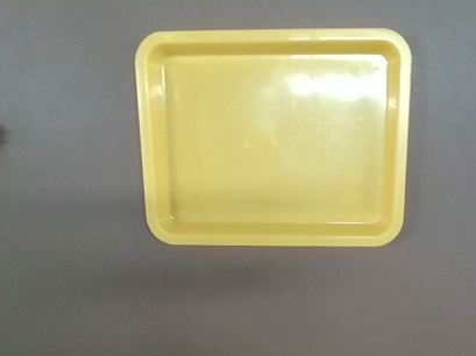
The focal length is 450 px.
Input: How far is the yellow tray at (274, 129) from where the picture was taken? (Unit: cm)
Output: 58.2 cm.
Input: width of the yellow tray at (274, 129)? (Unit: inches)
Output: 13.0 in.
